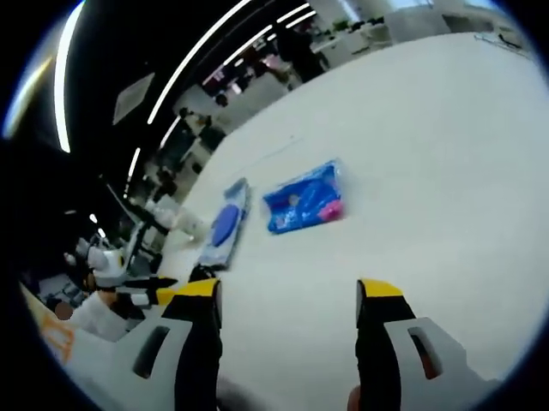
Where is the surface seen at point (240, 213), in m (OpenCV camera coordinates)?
(-0.091, 0.027, 0.368)

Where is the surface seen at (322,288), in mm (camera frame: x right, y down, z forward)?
(41, 99, 182)

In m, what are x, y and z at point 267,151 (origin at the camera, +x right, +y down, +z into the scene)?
(-0.051, -0.144, 0.516)

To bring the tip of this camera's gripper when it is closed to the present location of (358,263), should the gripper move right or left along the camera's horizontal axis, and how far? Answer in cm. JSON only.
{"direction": "right", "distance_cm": 6.7}

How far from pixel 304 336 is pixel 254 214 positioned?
24.7cm

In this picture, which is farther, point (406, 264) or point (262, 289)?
point (262, 289)

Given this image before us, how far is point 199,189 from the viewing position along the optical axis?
0.785 meters

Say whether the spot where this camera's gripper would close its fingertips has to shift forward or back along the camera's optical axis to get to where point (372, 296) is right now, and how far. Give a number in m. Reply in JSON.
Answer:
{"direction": "back", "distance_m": 0.054}

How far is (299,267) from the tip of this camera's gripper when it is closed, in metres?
0.096

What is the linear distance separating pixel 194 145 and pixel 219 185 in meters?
4.089

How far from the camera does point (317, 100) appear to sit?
1.758 feet

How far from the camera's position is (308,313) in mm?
172

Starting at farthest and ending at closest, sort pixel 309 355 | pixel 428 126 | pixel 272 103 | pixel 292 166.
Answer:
pixel 272 103
pixel 292 166
pixel 428 126
pixel 309 355

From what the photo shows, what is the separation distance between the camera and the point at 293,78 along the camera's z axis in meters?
2.552

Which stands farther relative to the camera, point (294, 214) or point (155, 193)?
point (155, 193)

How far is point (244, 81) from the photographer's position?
308.5cm

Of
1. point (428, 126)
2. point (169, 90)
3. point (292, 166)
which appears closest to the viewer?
point (428, 126)

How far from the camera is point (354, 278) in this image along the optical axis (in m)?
0.167

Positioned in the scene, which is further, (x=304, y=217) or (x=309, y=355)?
(x=304, y=217)

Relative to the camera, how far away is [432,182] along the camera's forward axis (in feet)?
0.533

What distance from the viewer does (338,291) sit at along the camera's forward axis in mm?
169

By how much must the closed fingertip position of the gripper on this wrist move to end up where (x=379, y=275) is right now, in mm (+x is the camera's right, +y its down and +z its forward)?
(83, 19, 24)

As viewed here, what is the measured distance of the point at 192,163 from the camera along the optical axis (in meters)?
4.175

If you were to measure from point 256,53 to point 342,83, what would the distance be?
301.0 centimetres

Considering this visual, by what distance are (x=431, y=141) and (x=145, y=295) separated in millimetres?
510

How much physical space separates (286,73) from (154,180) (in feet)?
13.298

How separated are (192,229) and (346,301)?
16.38 inches
